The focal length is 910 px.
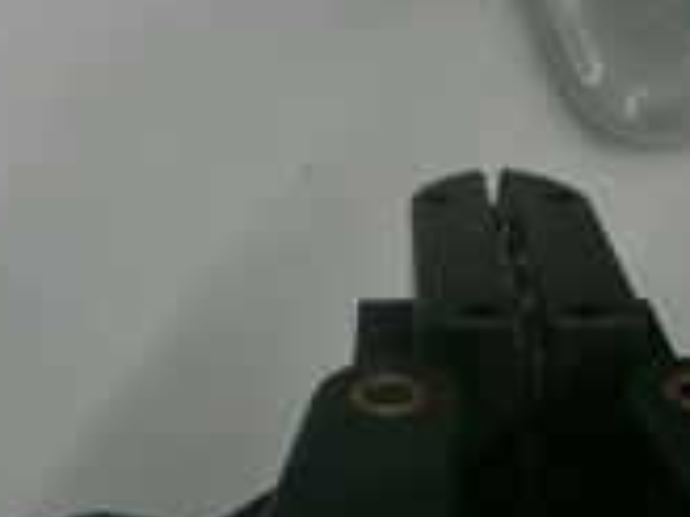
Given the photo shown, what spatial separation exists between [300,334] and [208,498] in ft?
0.107

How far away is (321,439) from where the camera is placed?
71 mm

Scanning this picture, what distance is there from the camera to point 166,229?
170 mm

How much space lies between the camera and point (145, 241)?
0.554 feet

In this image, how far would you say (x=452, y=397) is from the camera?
75 millimetres

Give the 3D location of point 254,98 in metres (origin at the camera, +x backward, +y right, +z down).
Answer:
(-0.176, -0.017, -0.030)

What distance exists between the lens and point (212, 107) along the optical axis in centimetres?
17.5

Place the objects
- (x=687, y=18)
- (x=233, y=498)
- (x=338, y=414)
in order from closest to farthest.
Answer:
1. (x=338, y=414)
2. (x=233, y=498)
3. (x=687, y=18)

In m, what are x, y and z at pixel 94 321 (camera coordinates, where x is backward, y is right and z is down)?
(-0.165, -0.044, 0.011)

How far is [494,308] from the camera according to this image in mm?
86

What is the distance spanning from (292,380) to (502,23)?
83 millimetres

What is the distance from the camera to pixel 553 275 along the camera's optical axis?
0.090 metres

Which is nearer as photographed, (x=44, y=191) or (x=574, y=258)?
(x=574, y=258)

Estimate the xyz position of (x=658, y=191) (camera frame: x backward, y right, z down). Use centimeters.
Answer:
(-17.8, 6.3, -1.4)

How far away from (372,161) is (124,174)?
0.046 meters

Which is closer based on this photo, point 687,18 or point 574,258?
point 574,258

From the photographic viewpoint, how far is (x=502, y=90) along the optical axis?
0.591ft

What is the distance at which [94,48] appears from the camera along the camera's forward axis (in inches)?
6.90

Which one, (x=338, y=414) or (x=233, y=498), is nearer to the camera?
(x=338, y=414)

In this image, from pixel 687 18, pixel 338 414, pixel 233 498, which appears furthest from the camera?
pixel 687 18

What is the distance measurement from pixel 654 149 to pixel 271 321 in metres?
0.084

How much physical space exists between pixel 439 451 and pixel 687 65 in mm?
142

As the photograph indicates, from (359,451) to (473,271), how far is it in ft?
0.096
